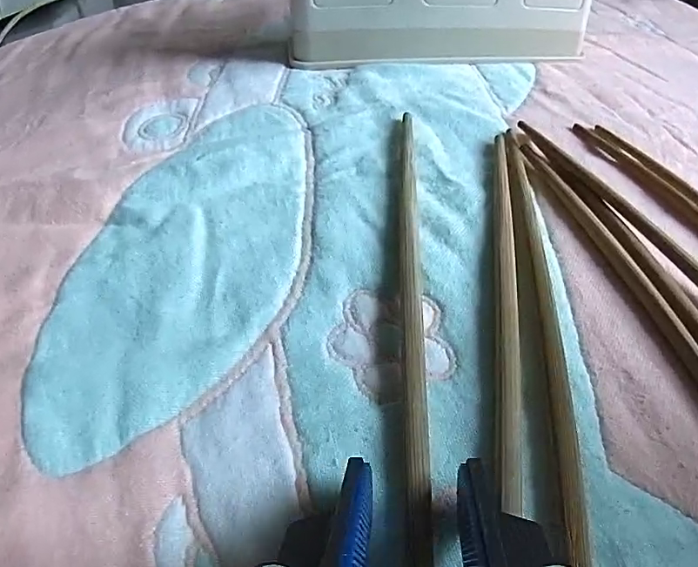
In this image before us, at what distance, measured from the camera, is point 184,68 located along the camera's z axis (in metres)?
0.318

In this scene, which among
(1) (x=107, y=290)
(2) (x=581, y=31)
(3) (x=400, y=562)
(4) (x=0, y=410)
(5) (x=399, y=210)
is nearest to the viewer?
(3) (x=400, y=562)

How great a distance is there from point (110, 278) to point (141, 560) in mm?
105

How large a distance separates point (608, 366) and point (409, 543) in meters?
0.083

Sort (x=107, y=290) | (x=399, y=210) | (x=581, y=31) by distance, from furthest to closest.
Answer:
(x=581, y=31)
(x=399, y=210)
(x=107, y=290)

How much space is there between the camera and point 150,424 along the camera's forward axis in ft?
0.470

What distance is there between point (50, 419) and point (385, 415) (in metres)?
0.104

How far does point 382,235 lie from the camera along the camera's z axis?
193 millimetres

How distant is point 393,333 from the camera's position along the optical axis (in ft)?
0.539

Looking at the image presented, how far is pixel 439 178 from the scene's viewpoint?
0.217 metres

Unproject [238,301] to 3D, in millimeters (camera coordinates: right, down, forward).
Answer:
(-37, 6, 175)

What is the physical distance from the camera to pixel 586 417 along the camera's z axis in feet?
0.458

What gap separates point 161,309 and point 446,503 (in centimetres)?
11.0

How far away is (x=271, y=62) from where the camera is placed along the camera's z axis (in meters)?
0.314

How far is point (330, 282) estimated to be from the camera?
7.07 inches

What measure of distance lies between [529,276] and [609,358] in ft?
0.131

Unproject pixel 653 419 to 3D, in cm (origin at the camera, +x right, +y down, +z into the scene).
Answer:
(9.0, 3.9, 13.7)

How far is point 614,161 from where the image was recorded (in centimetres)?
23.0

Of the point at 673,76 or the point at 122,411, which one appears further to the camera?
the point at 673,76

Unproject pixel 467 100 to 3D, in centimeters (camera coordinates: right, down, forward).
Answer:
(6.0, -9.7, 26.7)

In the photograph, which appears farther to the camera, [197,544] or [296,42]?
[296,42]

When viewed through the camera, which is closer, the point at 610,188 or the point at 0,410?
the point at 0,410

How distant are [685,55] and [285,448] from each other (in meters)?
0.437
